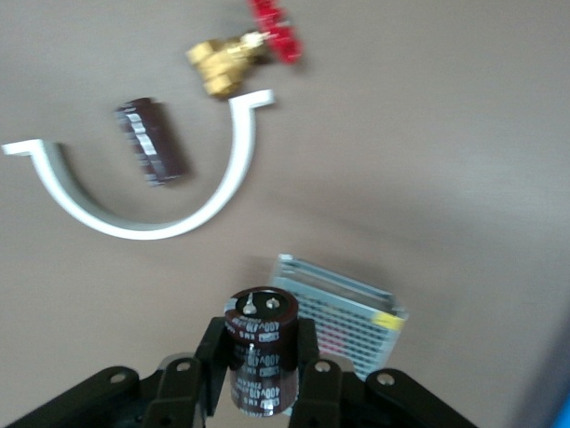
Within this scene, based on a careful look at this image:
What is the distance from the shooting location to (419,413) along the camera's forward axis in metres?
0.09

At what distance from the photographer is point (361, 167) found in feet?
0.95

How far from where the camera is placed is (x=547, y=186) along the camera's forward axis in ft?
0.96

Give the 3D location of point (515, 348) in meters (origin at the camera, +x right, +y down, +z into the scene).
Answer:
(0.207, 0.120, 0.321)

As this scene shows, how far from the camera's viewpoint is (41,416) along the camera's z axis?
0.303 feet

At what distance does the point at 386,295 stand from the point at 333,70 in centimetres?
18.6

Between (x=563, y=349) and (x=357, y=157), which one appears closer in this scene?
(x=357, y=157)

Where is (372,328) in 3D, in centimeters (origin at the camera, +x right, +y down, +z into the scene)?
(6.6, 8.7, 27.4)

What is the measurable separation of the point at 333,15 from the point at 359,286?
21.2cm

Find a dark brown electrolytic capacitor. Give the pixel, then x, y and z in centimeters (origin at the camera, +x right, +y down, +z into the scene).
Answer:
[264,361], at (-0.8, 5.7, 13.8)

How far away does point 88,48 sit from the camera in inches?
10.63

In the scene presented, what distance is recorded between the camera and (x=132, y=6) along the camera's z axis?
0.27m

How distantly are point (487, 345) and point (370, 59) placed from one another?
266 mm

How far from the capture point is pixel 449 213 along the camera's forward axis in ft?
0.97

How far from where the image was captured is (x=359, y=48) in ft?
0.89

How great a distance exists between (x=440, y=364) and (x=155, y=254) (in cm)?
27.0

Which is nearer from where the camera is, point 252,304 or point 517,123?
point 252,304

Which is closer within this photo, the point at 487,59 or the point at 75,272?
the point at 487,59
